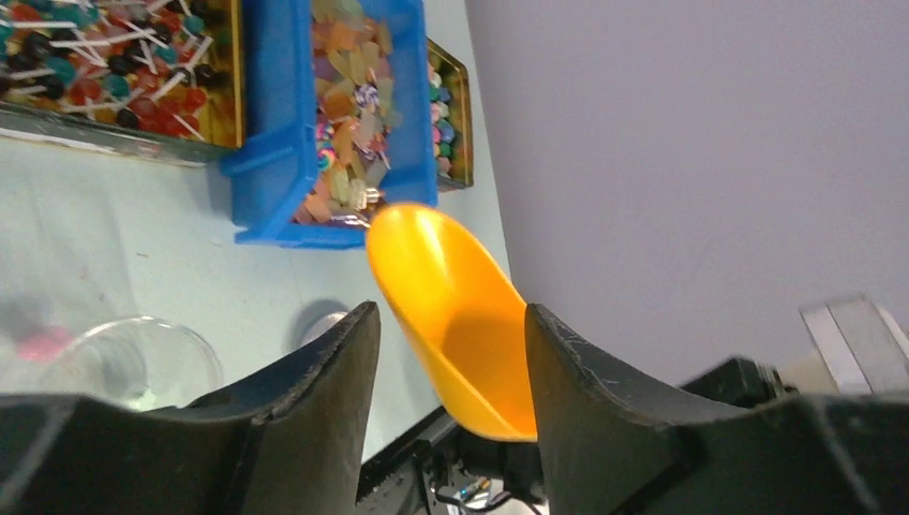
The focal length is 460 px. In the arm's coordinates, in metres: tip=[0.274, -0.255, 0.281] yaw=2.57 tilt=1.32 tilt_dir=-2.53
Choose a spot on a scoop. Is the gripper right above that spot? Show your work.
Scoop: at (456, 303)
Where the gripper would land: (106, 338)
Offset right in the image ≈ 0.039 m
Offset up in the image ≈ 0.010 m
Image right, in the arm's axes = (cos(yaw), sin(yaw)) = (cos(2.57), sin(2.57)) = (-0.841, 0.541)
Image up, in the arm's axes = (-sin(yaw), cos(yaw)) = (-0.541, -0.841)
Move = offset right * image right + offset up * image up = 0.039 * (-0.841, 0.541) + 0.010 * (-0.541, -0.841) = (-0.038, 0.013) m
New position = tip + move = (0.274, -0.255) + (-0.038, 0.013) = (0.236, -0.242) m
Length of the move = sqrt((-0.038)^2 + 0.013^2) = 0.040 m
Lined up (within 0.02 m)? 0.040 >= 0.02, so no
